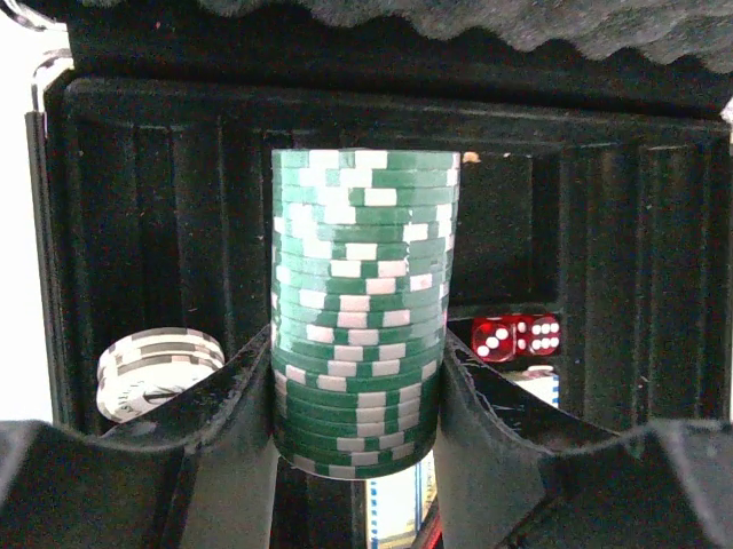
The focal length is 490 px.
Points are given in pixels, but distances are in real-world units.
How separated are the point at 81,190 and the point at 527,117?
15.8cm

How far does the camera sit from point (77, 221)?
5.82 inches

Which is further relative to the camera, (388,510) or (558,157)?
(558,157)

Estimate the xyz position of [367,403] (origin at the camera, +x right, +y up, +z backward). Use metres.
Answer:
(0.000, -0.025, -0.095)

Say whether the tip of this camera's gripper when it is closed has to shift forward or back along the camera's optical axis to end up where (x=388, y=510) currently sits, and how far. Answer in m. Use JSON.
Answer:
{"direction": "forward", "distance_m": 0.045}

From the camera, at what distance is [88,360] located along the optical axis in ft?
0.503

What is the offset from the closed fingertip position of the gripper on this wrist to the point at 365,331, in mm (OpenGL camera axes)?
(2, 7, 56)

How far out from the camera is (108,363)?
0.151m

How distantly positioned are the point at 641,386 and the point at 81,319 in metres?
0.240

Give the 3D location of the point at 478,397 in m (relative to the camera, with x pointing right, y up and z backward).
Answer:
(0.020, -0.022, -0.088)

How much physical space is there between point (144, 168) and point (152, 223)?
0.062 feet

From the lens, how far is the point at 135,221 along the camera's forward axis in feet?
0.550

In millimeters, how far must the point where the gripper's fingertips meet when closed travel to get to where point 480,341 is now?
78

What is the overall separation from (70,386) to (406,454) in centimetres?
11.1

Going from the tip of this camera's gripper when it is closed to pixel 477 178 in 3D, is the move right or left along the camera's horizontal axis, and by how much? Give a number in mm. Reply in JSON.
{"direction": "right", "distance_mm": 51}

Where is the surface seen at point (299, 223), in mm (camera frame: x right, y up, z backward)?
(-13, 10, -94)

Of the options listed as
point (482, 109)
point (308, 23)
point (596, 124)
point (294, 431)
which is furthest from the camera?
point (596, 124)

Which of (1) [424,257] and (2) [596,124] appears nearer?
(1) [424,257]

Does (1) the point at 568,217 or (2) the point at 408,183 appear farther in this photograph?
(1) the point at 568,217

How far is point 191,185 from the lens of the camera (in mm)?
170

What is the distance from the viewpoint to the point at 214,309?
169mm

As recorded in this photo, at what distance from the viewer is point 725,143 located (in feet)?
0.769

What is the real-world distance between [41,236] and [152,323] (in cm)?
4.5

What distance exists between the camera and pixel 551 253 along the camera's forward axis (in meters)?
0.219

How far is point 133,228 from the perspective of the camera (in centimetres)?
16.7

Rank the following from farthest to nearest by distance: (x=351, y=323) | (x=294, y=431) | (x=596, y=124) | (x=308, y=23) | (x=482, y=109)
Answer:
1. (x=596, y=124)
2. (x=482, y=109)
3. (x=308, y=23)
4. (x=351, y=323)
5. (x=294, y=431)

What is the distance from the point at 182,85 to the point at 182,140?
0.022 m
